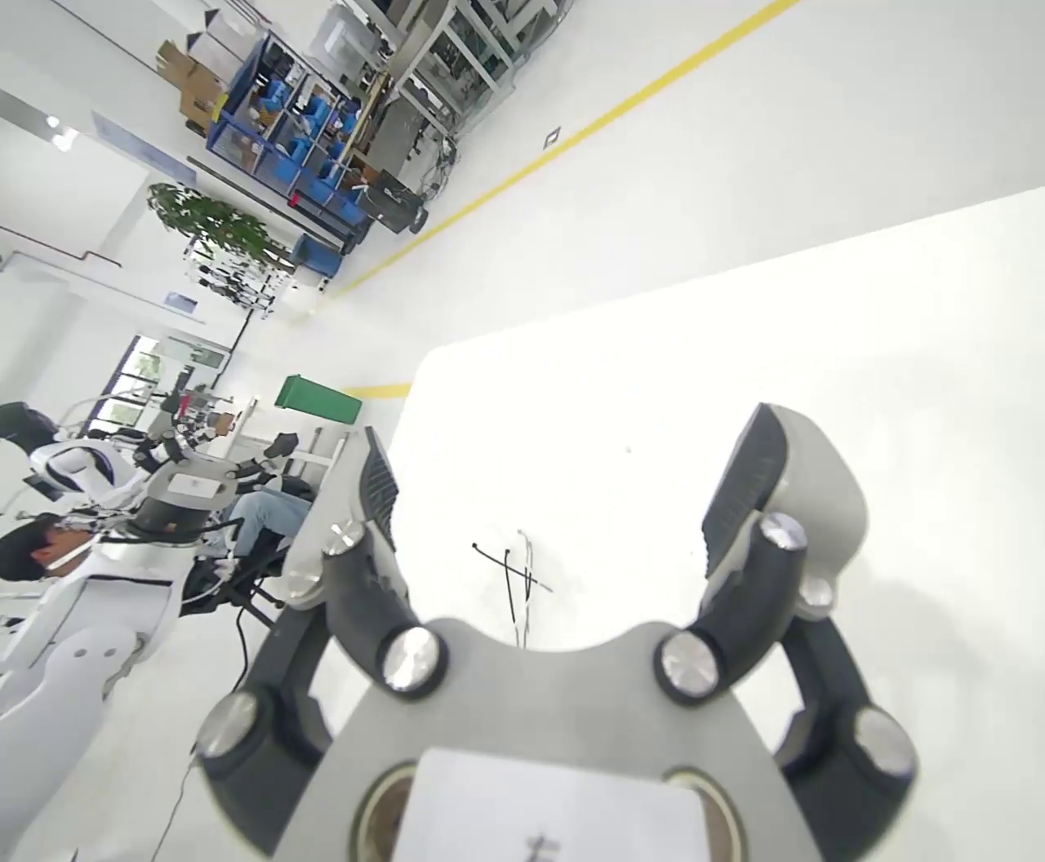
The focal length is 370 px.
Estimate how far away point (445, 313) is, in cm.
239.1
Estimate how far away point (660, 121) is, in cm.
163.9
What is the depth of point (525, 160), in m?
2.452
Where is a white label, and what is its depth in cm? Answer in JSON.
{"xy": [473, 806], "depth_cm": 4.3}
